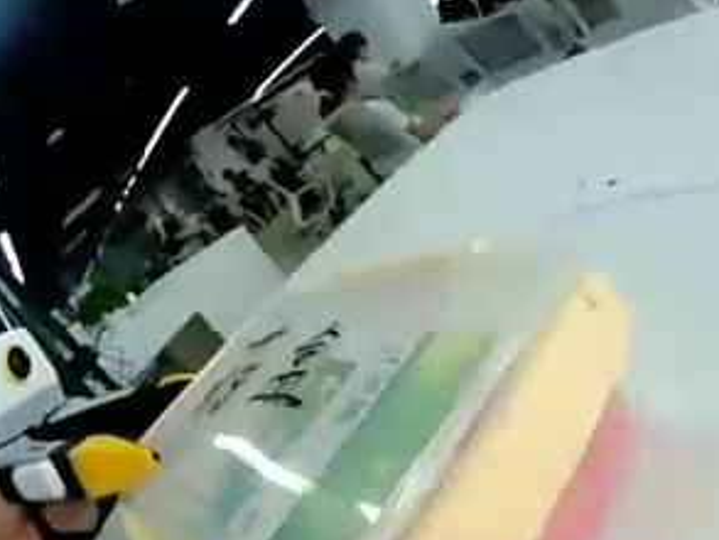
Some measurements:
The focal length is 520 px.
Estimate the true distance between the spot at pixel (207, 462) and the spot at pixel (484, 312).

roughly 14.2 cm

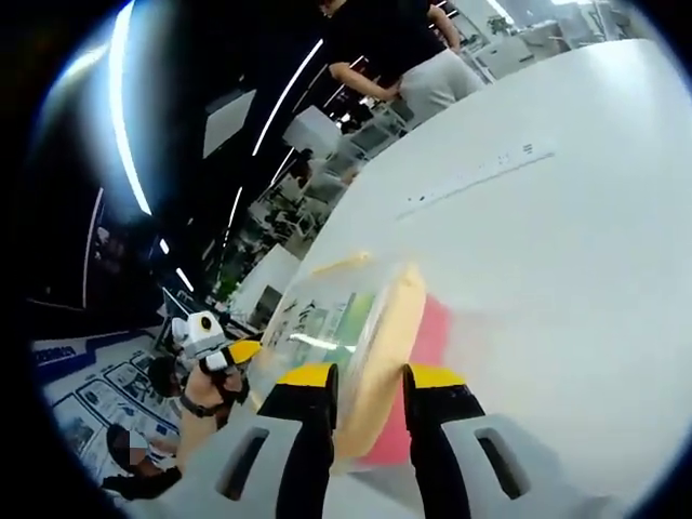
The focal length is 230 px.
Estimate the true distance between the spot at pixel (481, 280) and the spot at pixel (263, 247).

roughly 542.1 cm

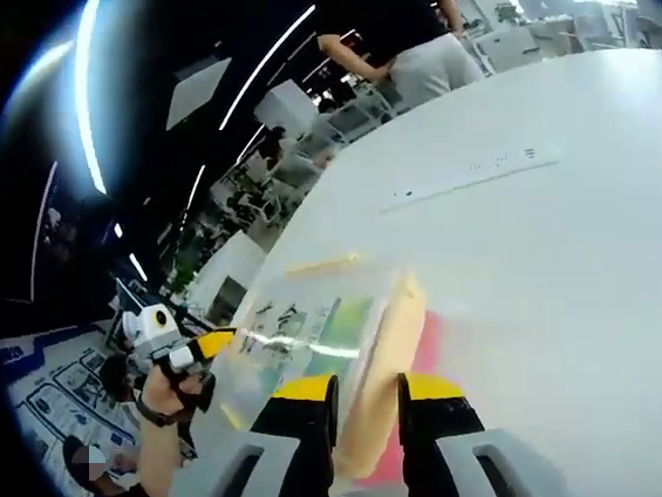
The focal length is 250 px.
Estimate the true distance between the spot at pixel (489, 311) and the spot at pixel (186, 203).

roughly 600.2 cm

